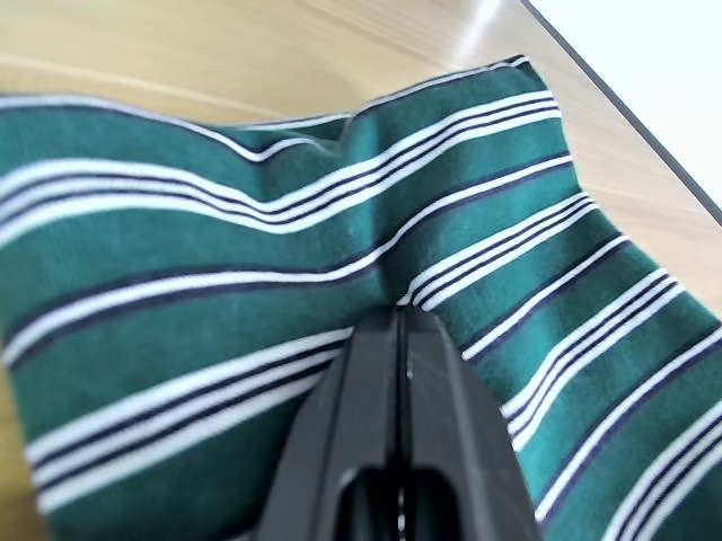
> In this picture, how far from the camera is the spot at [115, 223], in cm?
about 7.7 cm
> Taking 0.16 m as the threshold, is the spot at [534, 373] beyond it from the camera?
no
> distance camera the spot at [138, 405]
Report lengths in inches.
about 2.8 in
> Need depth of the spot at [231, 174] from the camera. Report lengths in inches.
about 3.8 in
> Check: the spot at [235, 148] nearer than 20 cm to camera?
yes
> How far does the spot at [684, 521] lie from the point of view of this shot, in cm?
about 8.4 cm
